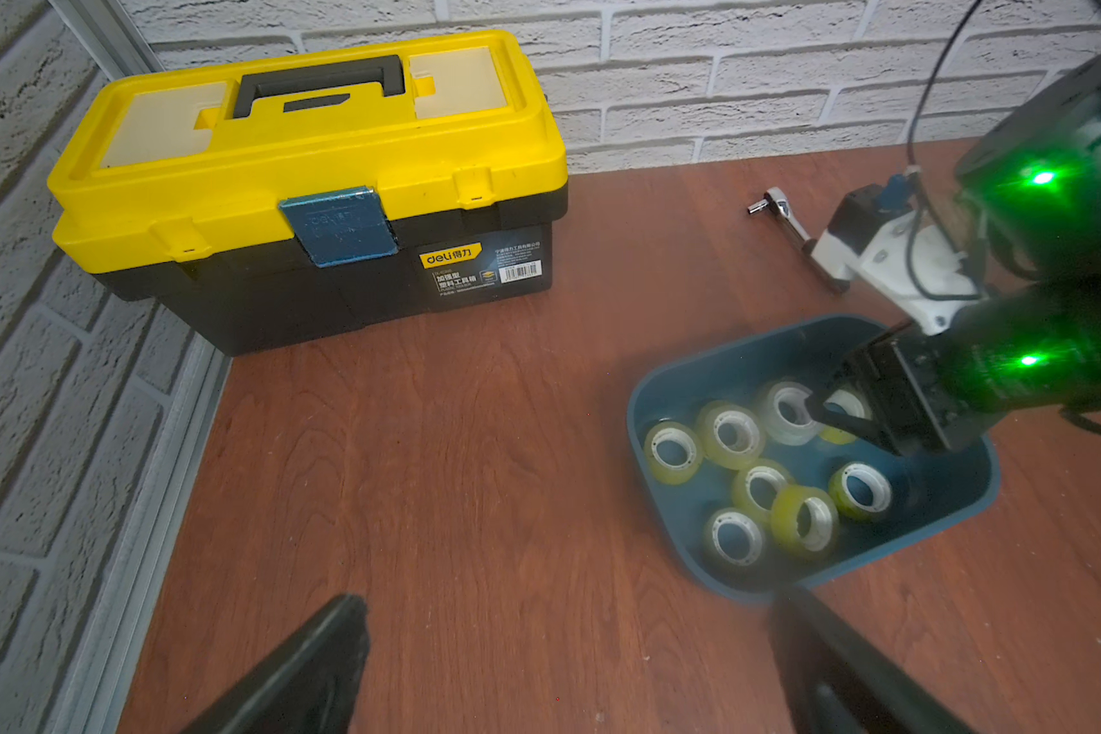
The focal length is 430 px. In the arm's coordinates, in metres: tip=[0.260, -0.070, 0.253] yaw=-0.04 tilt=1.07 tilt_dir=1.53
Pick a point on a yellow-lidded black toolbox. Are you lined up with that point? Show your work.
Yellow-lidded black toolbox: pixel (310, 196)
Spot straight below the gripper: (572, 653)
Error right in the picture: about -0.190 m
Error up in the picture: about 0.256 m
Picture right, in the arm's axes = (cos(yaw), sin(yaw)) = (cos(-0.04), sin(-0.04)) = (0.999, -0.040)
Picture up, in the arm's axes = (-sin(yaw), cos(yaw)) = (0.040, 0.999)
Move = error right * picture right + error up * picture up = -0.190 * (0.999, -0.040) + 0.256 * (0.040, 0.999) = (-0.180, 0.263) m
New position = tip + move = (0.260, -0.070) + (-0.180, 0.263) = (0.080, 0.193) m
Distance to move = sqrt((-0.180)^2 + 0.263^2) = 0.319 m
Lined up (within 0.02 m)? 0.319 >= 0.02, so no
